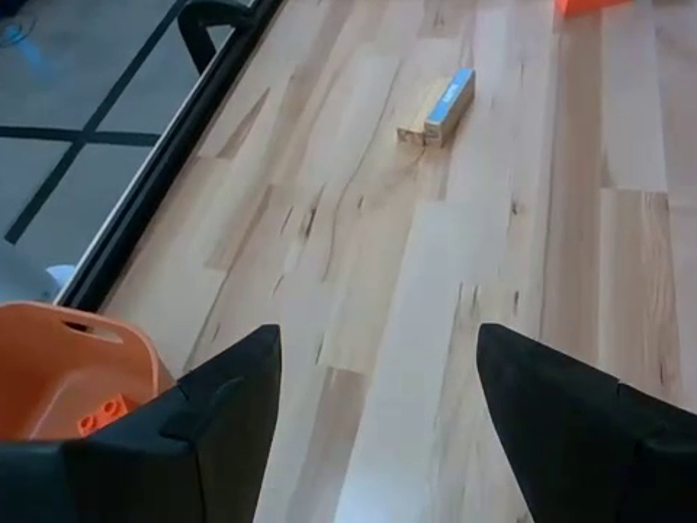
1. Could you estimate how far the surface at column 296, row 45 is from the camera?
52.3 centimeters.
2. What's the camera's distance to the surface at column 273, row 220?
39.1 centimeters.
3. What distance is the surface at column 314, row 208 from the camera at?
39.0 centimeters.
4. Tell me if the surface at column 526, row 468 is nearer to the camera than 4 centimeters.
Nope.
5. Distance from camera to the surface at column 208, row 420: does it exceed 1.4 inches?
Yep.
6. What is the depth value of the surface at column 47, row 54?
239.5 centimeters.
